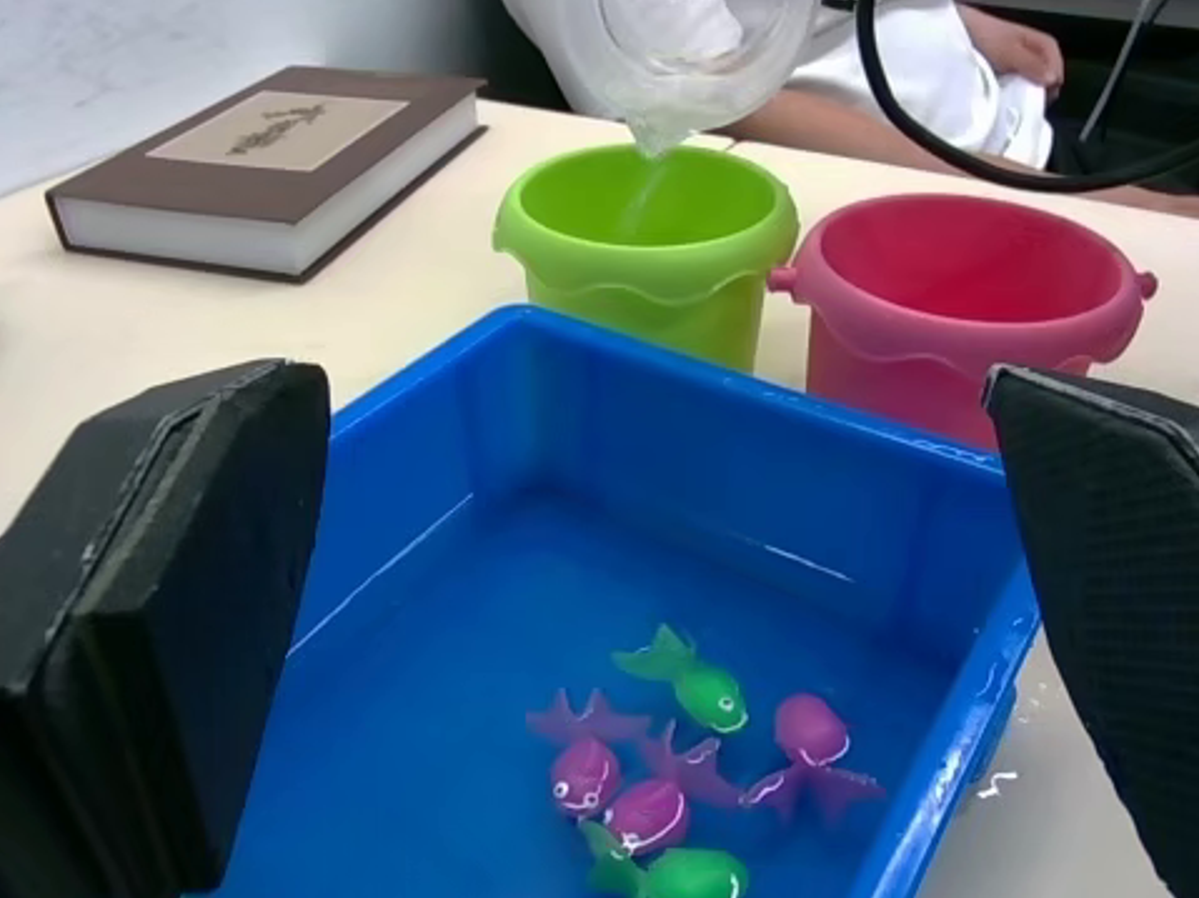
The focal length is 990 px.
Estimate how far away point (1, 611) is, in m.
0.058
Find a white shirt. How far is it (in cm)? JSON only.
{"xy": [987, 111], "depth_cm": 90.1}
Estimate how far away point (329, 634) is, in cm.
29.3
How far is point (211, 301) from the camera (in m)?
0.526
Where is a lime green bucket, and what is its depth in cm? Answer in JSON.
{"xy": [659, 271], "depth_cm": 32.7}
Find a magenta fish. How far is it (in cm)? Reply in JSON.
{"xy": [809, 729], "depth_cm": 25.5}
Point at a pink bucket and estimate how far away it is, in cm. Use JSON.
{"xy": [924, 286], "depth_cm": 38.1}
